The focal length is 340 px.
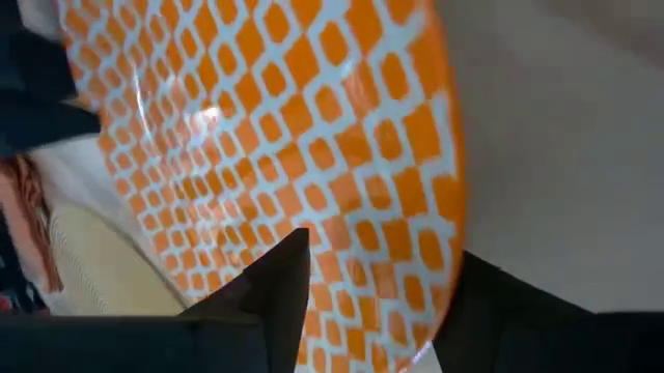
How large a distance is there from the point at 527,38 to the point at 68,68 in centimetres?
21.8

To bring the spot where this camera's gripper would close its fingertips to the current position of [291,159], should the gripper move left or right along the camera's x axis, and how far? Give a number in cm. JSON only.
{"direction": "left", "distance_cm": 2.6}

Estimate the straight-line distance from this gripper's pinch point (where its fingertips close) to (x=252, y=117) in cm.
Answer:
6.9

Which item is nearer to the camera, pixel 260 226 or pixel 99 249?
pixel 260 226

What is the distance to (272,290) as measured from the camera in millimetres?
65

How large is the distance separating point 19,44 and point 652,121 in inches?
10.08

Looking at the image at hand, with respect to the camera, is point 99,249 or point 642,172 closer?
point 642,172

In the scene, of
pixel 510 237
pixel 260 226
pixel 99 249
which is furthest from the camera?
pixel 99 249

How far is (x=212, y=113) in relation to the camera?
5.99 inches

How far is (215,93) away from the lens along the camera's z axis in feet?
0.48

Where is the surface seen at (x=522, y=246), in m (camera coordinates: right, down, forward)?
(0.059, 0.018, 0.102)

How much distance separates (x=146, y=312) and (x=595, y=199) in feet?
1.17

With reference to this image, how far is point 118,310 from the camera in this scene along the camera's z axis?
0.36 metres

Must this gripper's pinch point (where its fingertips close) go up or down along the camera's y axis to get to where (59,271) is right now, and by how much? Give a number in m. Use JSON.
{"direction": "down", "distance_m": 0.095}

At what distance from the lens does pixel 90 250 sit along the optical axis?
0.35 meters

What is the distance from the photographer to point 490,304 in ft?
0.20

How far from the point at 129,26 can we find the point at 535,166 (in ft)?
0.59

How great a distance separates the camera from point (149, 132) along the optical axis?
185 millimetres

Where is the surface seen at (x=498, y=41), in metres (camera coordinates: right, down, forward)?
(0.045, -0.038, 0.088)

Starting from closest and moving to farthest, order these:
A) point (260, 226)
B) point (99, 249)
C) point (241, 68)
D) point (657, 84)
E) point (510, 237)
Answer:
point (657, 84) → point (510, 237) → point (241, 68) → point (260, 226) → point (99, 249)

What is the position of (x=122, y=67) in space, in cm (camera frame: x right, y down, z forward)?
(-10.7, -6.2, 17.1)

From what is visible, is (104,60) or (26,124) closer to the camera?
(26,124)

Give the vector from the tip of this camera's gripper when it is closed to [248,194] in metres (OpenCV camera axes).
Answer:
(-0.048, -0.015, 0.046)

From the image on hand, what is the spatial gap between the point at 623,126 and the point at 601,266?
0.04 m

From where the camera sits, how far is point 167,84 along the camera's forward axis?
16.3cm

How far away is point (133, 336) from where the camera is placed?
0.03 meters
